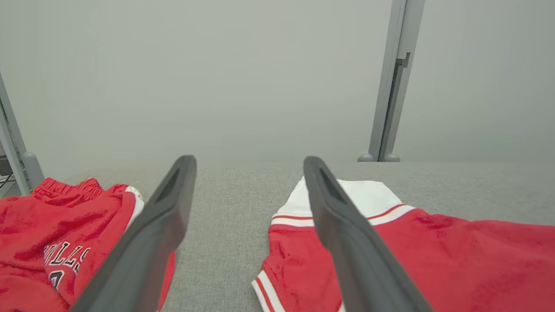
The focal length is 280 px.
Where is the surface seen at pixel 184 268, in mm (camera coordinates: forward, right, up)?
(260, -87, -106)

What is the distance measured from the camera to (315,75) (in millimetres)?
684

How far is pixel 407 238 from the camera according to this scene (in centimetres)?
29.3

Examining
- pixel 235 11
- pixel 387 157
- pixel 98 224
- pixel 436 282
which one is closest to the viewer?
pixel 436 282

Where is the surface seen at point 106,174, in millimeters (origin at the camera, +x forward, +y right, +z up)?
(447, -283, -32)

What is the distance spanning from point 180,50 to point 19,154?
24.93 inches

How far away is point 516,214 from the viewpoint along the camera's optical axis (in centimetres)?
33.6

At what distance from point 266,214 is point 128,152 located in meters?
0.61

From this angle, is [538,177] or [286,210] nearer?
[286,210]

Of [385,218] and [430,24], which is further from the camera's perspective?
[430,24]

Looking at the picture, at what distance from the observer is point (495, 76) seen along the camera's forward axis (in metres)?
0.69

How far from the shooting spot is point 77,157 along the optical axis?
2.565ft

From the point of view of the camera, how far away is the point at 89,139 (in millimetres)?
757

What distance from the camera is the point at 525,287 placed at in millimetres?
237

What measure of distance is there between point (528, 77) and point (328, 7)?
1.693ft

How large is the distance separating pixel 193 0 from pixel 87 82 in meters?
0.35

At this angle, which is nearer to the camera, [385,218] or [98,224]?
[98,224]

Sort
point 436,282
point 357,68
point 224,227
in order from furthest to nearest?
1. point 357,68
2. point 224,227
3. point 436,282

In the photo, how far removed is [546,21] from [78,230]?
95.8cm

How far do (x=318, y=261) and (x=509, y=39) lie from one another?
0.73 meters

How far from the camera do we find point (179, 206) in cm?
8.0

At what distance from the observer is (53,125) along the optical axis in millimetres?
736

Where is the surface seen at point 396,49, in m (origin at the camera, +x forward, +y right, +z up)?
(0.665, 0.278, 0.249)
